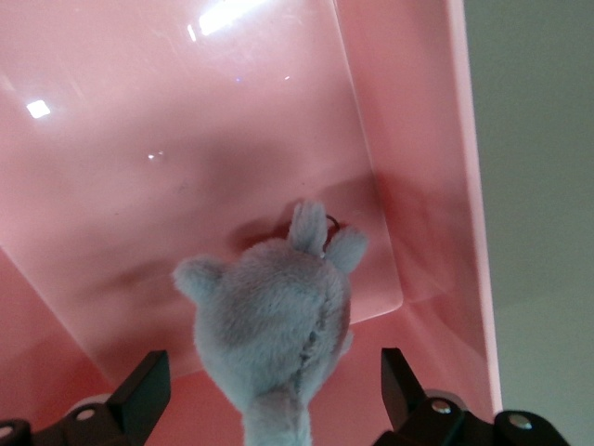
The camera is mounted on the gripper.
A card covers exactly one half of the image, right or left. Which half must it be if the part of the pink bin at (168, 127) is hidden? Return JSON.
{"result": "left"}
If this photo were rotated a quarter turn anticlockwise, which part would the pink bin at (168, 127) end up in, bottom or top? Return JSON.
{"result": "bottom"}
